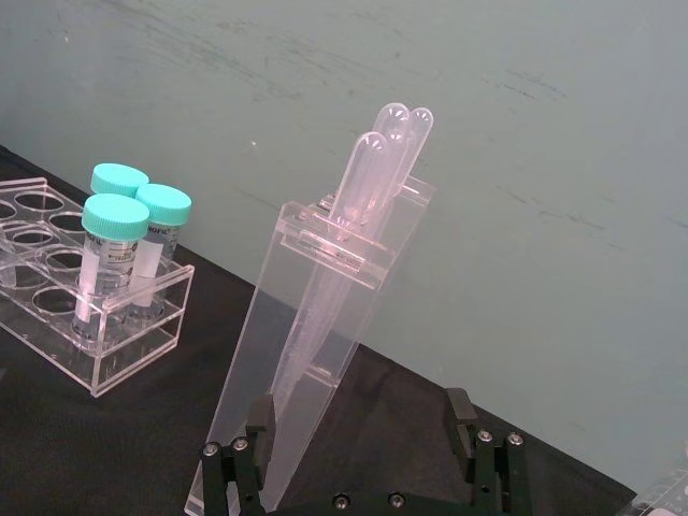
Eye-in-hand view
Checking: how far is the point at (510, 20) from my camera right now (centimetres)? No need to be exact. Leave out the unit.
52
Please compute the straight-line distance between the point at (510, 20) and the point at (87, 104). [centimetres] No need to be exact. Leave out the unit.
73
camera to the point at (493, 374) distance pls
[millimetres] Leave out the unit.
694
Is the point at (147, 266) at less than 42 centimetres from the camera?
yes
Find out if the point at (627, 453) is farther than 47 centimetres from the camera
yes
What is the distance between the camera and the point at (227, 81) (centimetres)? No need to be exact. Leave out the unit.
68
